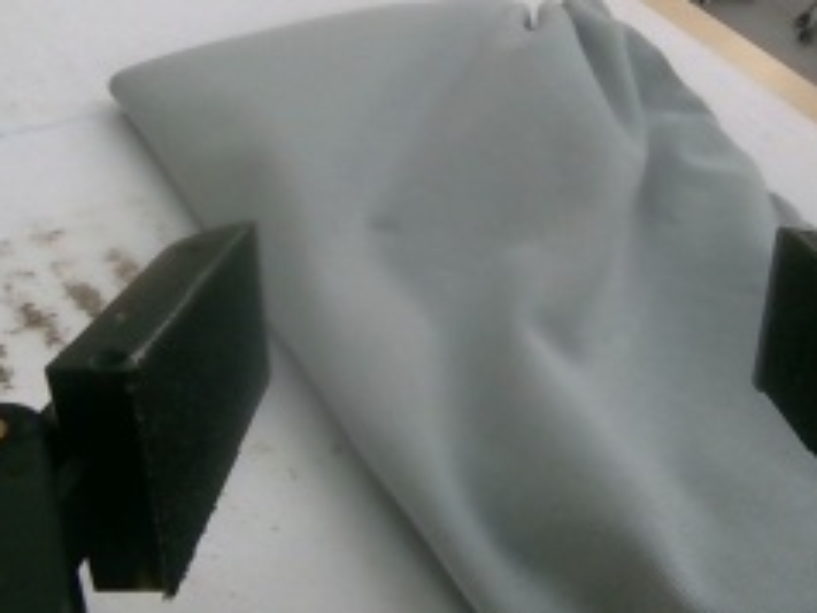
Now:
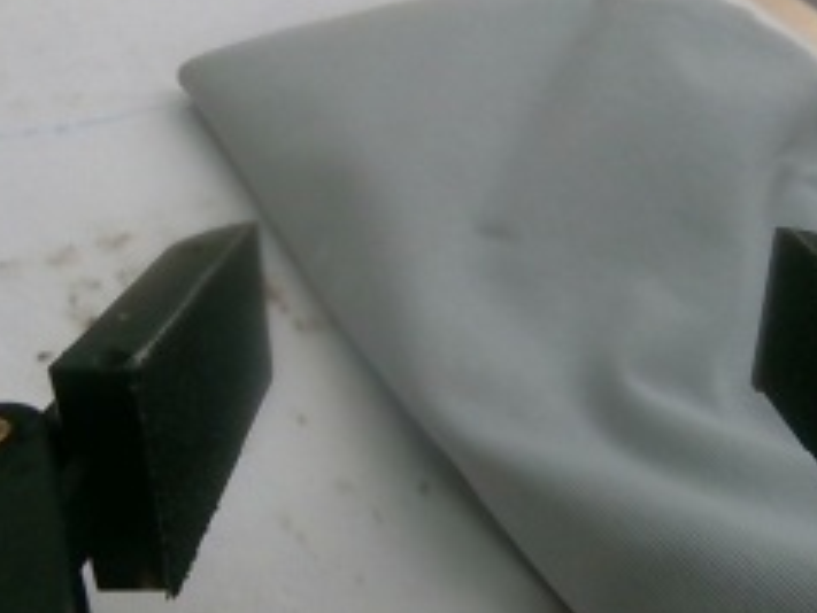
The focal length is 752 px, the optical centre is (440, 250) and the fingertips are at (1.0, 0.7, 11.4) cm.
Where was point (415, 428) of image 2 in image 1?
[328, 398]
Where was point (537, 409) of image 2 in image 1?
[427, 378]
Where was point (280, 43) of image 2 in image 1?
[207, 55]
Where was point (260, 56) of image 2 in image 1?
[187, 68]
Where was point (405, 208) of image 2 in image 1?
[319, 199]
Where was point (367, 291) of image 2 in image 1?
[283, 274]
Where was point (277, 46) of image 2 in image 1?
[204, 58]
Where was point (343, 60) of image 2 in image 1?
[263, 68]
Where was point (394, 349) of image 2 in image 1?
[303, 327]
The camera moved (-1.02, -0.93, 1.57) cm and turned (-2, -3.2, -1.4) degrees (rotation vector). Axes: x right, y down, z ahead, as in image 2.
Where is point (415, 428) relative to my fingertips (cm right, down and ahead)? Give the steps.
Same point in image 1: (328, 398)
Lens distortion: small
Corrected for the turn = (328, 398) rotated by (2, 3.2, 1.4) degrees = (368, 368)
Disparity in y = 368 - 428 = -60 px
Pixels from centre = 368 - 250 = 118 px
Depth = (focal length * move down - pixels from centre * move ahead) / disparity = (752 * (-0.93) - 118 * 1.57) / (-60) = (-699.36 - 185.26) / (-60) = -884.62 / (-60) = 14.7 cm
Right of the camera = (x - centre x) * depth / focal length = (415 - 440) * 14.7 / 752 = -0.5 cm
Down from the camera = (y - centre y) * depth / focal length = (428 - 250) * 14.7 / 752 = 3.5 cm
From the fingertips = (right, down, depth) - fingertips = (-0.5, 3.5, 14.7) - (1.0, 0.7, 11.4) = (-1.5, 2.8, 3.3) cm
Between the fingers? no
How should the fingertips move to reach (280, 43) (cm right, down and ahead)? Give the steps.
Same point in image 1: (207, 55)
Lens distortion: small
Corrected for the turn = (207, 55) rotated by (2, 3.2, 1.4) degrees = (255, 25)
Disparity in x = 255 - 280 = -25 px
Pixels from centre = 255 - 440 = -185 px
Depth = (focal length * move right - pixels from centre * move ahead) / disparity = (752 * (-1.02) - (-185) * 1.57) / (-25) = (-767.04 - (-290.45)) / (-25) = -476.59 / (-25) = 19.1 cm
Right of the camera = (x - centre x) * depth / focal length = (280 - 440) * 19.1 / 752 = -4.1 cm
Down from the camera = (y - centre y) * depth / focal length = (43 - 250) * 19.1 / 752 = -5.3 cm
From the fingertips = (right, down, depth) - fingertips = (-4.1, -5.3, 19.1) - (1.0, 0.7, 11.4) = (-5.1, -6.0, 7.7) cm
Between the fingers? no
